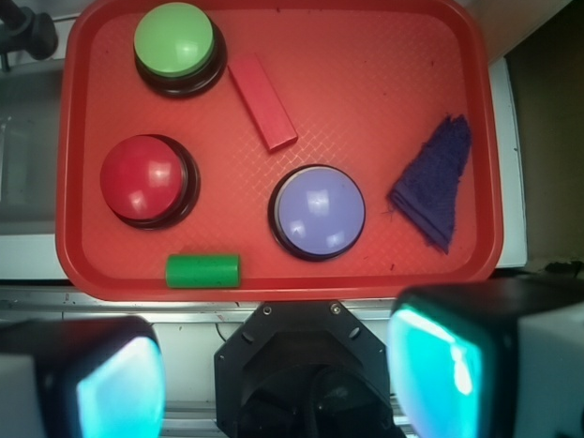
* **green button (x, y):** <176, 39>
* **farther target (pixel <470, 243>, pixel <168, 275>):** Pixel <470, 243>.
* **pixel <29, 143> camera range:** 276 mm.
